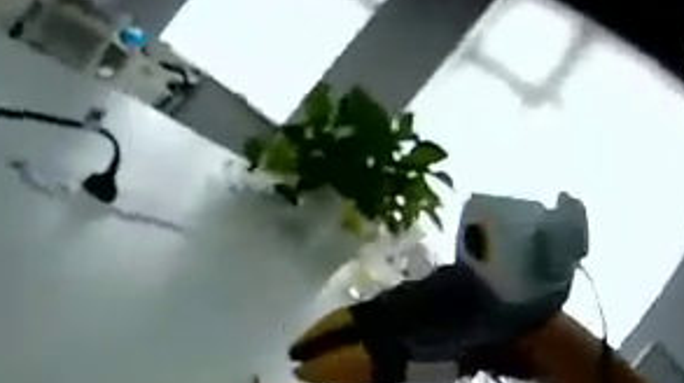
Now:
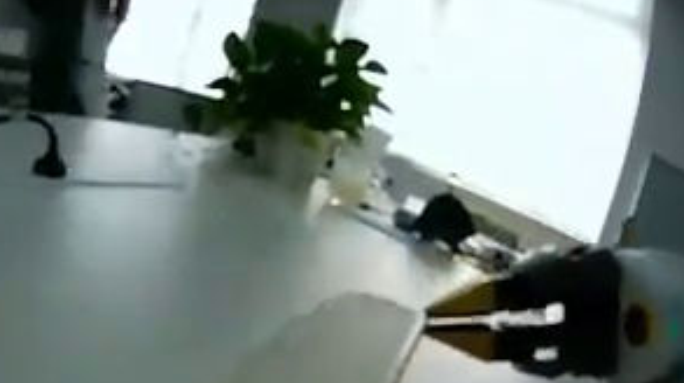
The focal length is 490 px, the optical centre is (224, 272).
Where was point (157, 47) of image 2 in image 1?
[238, 49]
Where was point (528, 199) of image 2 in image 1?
hidden
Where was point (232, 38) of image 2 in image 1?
[320, 89]
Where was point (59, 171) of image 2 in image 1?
[109, 194]
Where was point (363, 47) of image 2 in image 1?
[440, 154]
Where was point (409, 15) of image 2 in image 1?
[487, 119]
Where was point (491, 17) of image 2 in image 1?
[562, 153]
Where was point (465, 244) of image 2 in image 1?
[458, 379]
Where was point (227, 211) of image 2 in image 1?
[257, 289]
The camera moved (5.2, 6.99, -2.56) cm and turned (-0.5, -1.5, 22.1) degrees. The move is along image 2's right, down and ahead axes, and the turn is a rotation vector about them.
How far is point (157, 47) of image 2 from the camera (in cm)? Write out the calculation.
Same point in image 1: (238, 49)
Lens distortion: too large to triangulate
Estimated depth ≈ 343.8 cm
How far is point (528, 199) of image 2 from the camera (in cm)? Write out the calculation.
Same point in image 1: hidden, so can't triangulate
Estimated depth ≈ 209.6 cm
